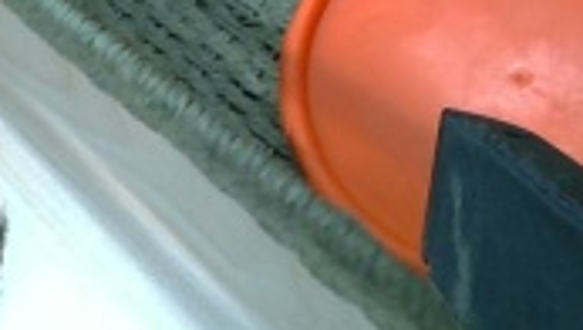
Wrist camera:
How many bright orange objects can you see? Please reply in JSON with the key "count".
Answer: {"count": 1}
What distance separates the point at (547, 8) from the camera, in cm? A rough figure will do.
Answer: 25 cm
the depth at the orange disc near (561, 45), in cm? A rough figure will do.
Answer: 24 cm
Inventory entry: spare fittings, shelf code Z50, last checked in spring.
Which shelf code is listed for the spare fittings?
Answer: The shelf code listed for the spare fittings is Z50.
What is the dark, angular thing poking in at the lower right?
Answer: a gripper finger
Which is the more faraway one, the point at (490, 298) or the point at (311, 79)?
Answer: The point at (311, 79)
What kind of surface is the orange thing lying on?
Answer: grey woven fabric with a ridged edge
